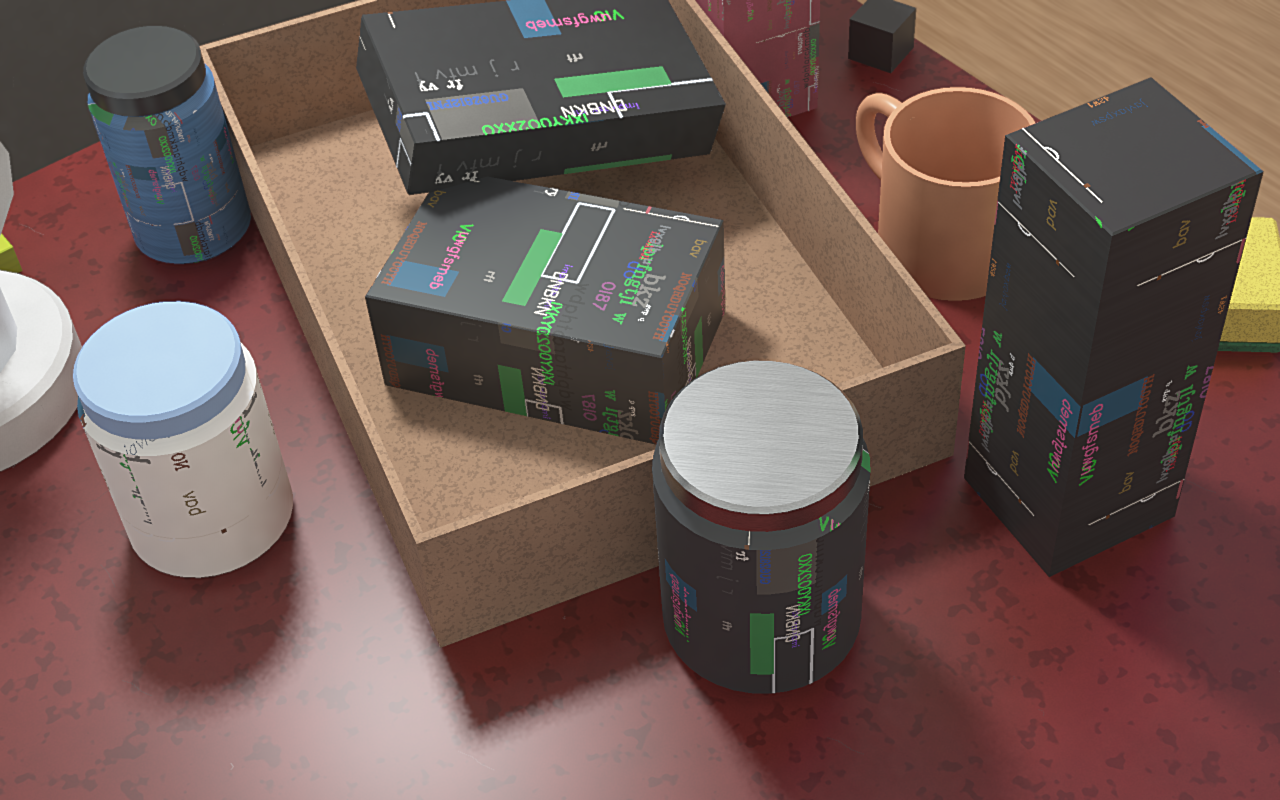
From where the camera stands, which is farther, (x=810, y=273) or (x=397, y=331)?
(x=810, y=273)

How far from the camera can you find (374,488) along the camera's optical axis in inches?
34.23

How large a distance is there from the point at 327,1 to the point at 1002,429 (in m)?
0.930

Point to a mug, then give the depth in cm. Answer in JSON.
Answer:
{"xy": [934, 209], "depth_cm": 91.1}

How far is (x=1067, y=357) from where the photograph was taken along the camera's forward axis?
740 millimetres

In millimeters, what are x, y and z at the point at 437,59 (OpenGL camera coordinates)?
(-103, 173, -936)

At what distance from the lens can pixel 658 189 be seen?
1.018m

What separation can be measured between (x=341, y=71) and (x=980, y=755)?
0.538 metres

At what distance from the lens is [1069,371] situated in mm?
743

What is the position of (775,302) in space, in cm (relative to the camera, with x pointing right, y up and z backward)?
(7.0, 5.0, -95.4)

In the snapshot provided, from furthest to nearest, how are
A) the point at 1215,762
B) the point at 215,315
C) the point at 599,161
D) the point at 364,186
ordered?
the point at 364,186 > the point at 599,161 > the point at 215,315 > the point at 1215,762

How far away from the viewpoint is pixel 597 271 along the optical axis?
2.900 feet

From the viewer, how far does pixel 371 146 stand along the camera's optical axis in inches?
41.58

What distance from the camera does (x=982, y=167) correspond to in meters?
0.976

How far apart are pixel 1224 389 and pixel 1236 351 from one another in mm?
28

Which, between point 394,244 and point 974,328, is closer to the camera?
point 974,328

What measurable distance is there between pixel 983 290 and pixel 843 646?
244 millimetres

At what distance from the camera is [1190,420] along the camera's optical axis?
79.6 centimetres
